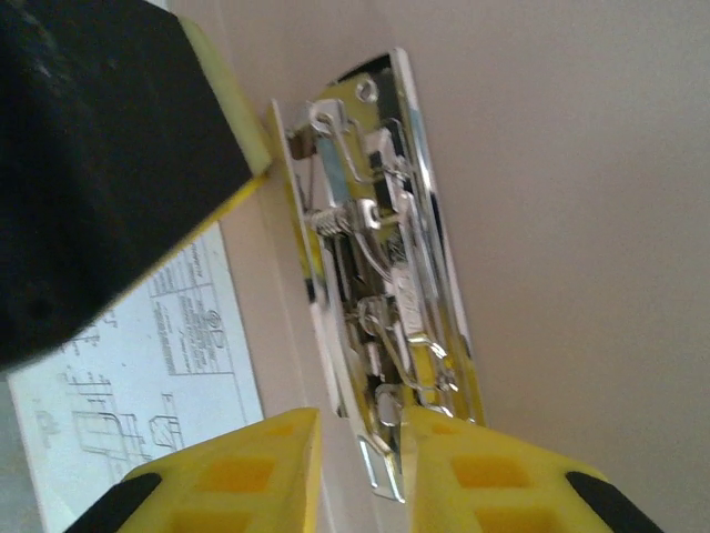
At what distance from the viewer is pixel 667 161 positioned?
7.5cm

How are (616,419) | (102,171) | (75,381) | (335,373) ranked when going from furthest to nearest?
(75,381) > (335,373) > (616,419) > (102,171)

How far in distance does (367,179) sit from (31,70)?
6.5cm

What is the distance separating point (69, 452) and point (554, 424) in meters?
0.252

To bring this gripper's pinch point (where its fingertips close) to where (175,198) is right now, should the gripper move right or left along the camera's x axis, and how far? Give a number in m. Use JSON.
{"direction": "left", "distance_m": 0.032}

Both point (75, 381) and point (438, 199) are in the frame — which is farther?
point (75, 381)

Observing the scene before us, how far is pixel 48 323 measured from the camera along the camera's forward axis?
2.34 inches

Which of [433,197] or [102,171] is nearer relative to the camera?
[102,171]

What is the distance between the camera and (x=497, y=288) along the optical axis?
9.5cm

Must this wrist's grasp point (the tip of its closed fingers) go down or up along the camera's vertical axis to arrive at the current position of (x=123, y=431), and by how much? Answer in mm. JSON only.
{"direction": "down", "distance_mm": 41}

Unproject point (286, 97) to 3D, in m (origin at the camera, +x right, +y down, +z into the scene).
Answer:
(-0.020, -0.046, 0.119)

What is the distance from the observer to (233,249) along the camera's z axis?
0.459 feet

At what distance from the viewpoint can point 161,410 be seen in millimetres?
175

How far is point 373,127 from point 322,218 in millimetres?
26

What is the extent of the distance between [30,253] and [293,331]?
3.07 inches

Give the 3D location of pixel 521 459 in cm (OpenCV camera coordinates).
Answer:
(2.6, 3.1, 6.8)

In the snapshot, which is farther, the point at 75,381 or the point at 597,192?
the point at 75,381

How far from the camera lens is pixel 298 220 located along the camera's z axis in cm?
11.7

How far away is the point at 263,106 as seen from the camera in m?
0.124

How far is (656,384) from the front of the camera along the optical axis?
0.080 metres

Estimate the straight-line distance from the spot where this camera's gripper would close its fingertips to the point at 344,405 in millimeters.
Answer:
24

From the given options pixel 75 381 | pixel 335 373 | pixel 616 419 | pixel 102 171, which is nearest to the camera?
pixel 102 171

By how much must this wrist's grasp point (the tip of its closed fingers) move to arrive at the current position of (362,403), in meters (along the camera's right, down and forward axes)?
(0.000, 0.001, 0.018)

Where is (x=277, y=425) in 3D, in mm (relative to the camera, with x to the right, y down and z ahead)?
(-15, 30, 80)

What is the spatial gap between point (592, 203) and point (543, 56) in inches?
1.18

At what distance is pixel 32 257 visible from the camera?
60 millimetres
